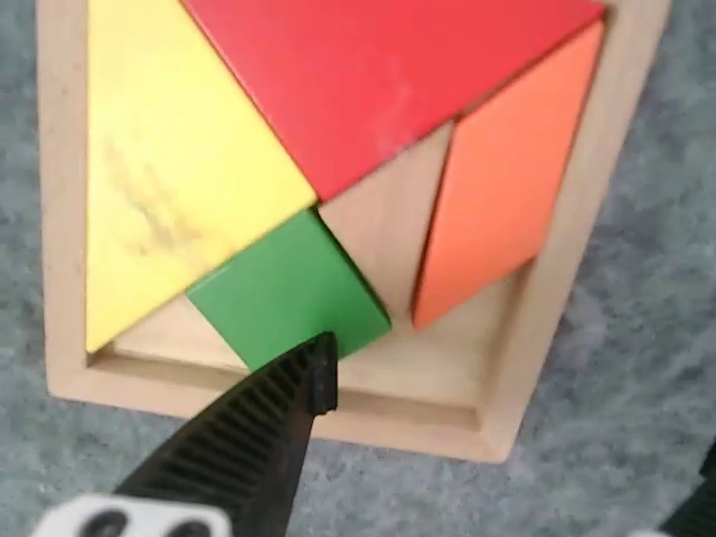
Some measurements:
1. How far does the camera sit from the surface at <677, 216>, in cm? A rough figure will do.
12 cm or so.
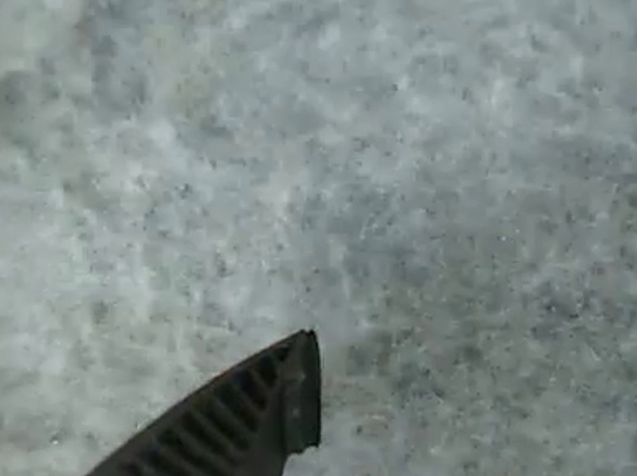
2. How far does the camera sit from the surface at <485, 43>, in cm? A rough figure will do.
14 cm or so.
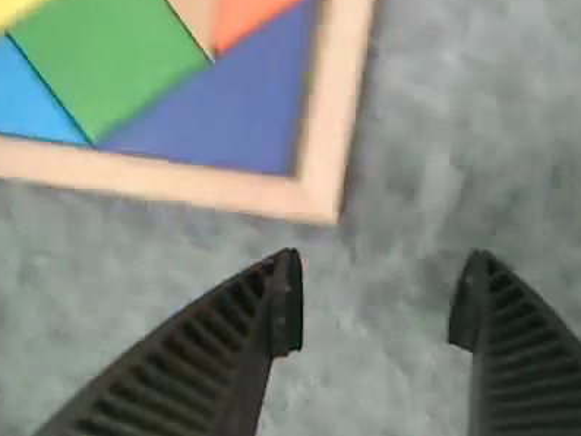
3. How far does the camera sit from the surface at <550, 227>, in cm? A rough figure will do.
17 cm or so.
